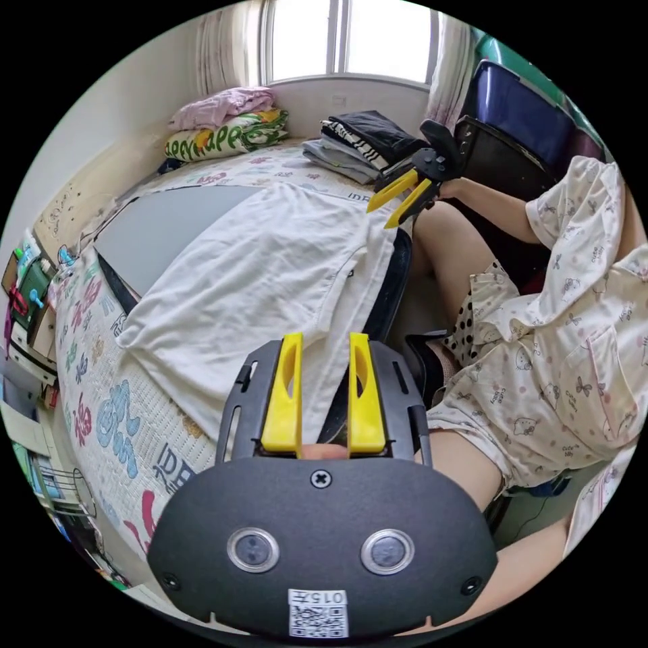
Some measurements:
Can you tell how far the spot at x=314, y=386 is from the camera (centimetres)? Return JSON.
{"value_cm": 27.7}
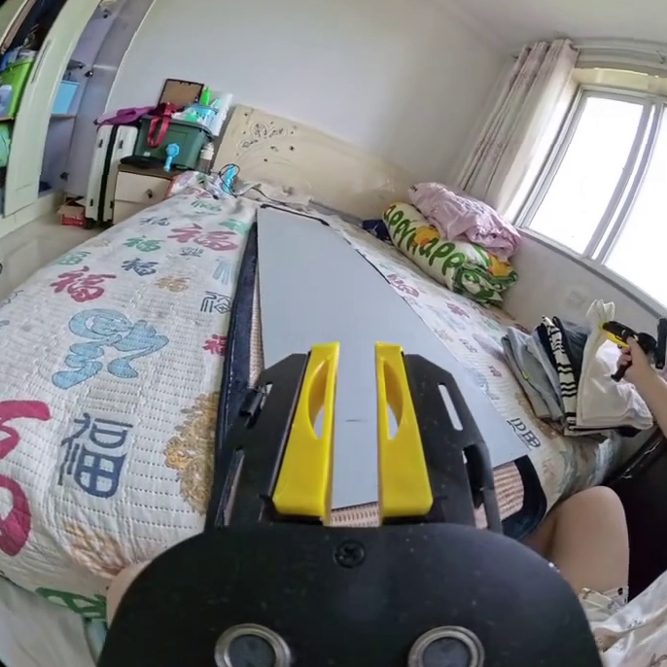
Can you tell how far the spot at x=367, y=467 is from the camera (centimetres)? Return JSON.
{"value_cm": 34.3}
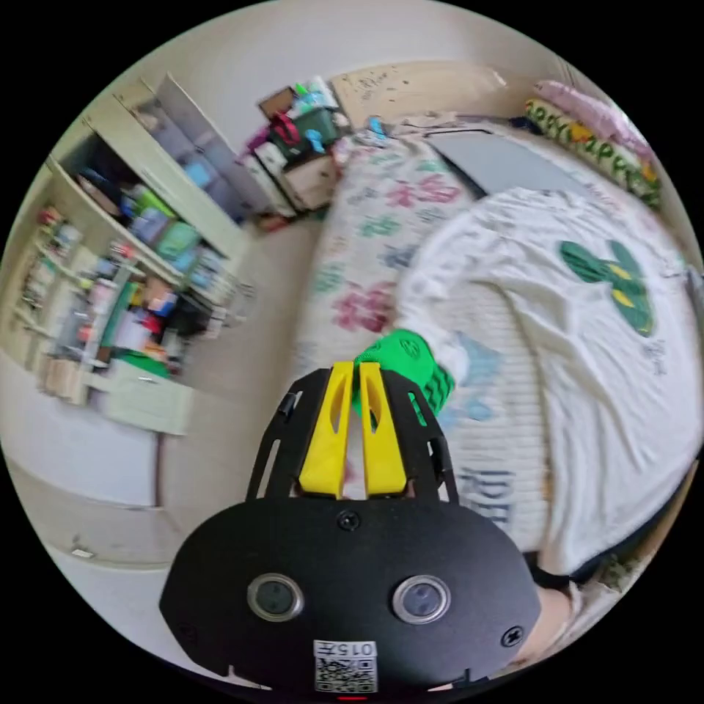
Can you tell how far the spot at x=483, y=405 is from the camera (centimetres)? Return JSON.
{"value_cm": 29.3}
